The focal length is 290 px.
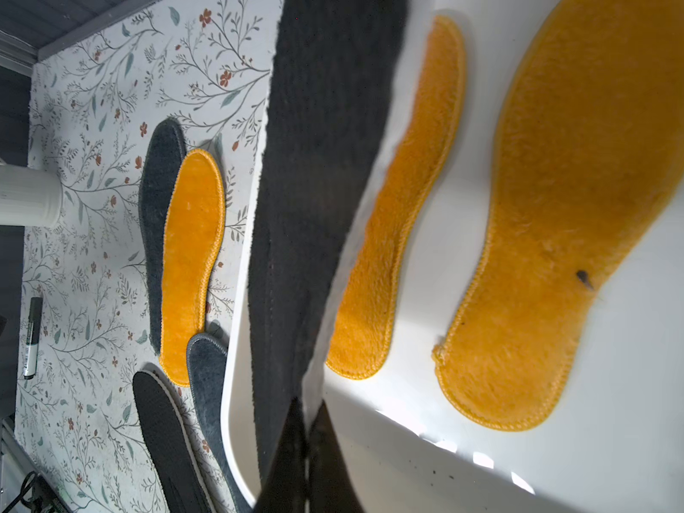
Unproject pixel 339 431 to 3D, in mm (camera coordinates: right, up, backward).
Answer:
(-3, -128, -228)

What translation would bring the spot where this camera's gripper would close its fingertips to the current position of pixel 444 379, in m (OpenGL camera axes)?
(0.073, -0.023, -0.095)

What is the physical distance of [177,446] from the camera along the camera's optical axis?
303 mm

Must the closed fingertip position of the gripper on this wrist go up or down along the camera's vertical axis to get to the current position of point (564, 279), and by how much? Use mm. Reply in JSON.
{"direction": "up", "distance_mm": 38}

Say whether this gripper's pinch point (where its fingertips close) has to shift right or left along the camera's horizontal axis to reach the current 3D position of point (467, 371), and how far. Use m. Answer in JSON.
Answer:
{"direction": "right", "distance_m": 0.084}

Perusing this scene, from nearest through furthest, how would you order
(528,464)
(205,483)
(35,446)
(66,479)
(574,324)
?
1. (574,324)
2. (528,464)
3. (205,483)
4. (66,479)
5. (35,446)

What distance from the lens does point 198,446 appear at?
30.1cm

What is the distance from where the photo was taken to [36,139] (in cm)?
47.6

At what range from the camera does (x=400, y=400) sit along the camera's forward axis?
209 mm

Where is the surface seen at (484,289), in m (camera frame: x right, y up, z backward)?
(0.080, -0.017, -0.176)

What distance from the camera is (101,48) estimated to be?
37.7cm

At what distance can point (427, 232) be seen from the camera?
0.652ft

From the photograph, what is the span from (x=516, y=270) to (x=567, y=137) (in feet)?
0.221

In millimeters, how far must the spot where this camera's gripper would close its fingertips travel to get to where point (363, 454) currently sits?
153

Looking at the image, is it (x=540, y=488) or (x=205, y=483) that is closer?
(x=540, y=488)

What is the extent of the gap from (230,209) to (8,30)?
65.3cm

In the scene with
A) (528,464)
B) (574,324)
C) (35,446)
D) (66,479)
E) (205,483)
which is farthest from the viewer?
(35,446)

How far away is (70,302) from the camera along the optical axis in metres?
0.423

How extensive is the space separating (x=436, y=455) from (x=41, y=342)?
66.6 centimetres

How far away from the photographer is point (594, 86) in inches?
6.13

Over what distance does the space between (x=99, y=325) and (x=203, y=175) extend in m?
0.295

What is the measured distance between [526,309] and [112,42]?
55.9cm

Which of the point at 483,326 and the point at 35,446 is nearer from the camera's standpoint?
the point at 483,326

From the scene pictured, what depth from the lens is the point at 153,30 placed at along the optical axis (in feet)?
1.072

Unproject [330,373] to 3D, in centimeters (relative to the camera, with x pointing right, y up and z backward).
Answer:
(-1.1, -8.6, -23.0)

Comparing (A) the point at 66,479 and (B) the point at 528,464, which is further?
(A) the point at 66,479

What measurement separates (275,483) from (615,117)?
0.202 meters
